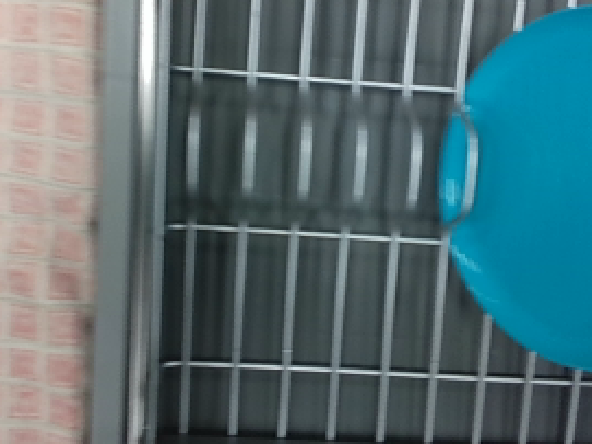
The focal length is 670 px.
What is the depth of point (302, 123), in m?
0.409
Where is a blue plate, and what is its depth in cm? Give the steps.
Pixel: (540, 204)
Edge pixels: (522, 29), (522, 344)
Span in pixels = 344 - 29 = 315 px
True span: about 16.7 cm
Depth = focal length * true span / span in pixels = 670 * 16.7 / 315 = 35.5 cm
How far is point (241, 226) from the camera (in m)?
0.394
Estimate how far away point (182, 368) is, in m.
0.404
